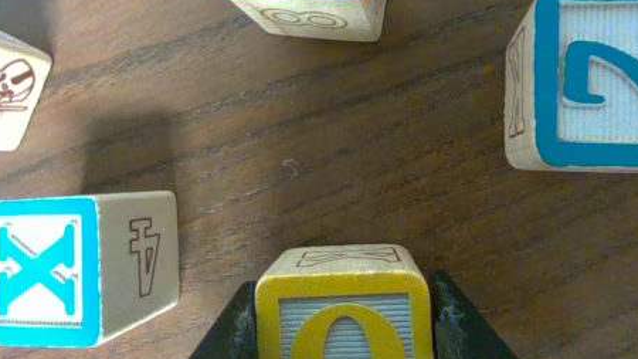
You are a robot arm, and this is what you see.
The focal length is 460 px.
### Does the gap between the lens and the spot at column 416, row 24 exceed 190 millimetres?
no

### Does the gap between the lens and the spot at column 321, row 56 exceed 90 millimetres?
yes

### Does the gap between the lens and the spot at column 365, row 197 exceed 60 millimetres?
yes

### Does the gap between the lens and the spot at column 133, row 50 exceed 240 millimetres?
no

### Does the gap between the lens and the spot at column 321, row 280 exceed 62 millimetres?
yes

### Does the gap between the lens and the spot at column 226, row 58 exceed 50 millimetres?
yes

